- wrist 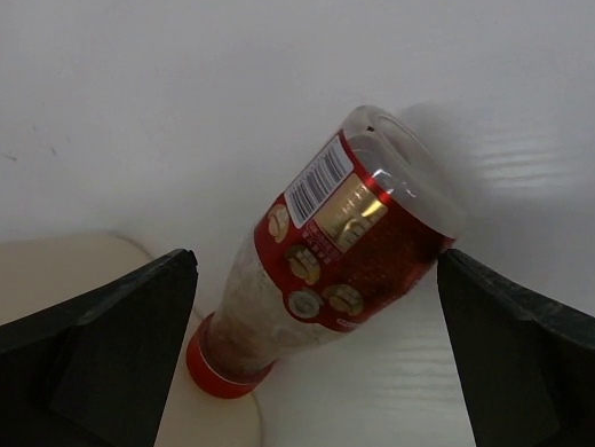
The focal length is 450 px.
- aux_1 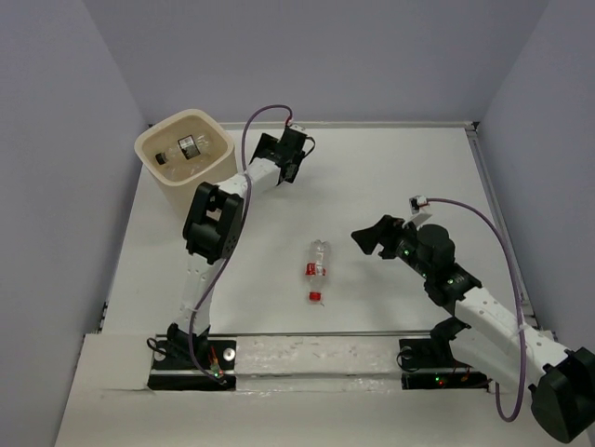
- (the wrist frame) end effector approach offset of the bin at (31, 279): 26 mm
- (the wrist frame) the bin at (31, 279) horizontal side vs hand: Left
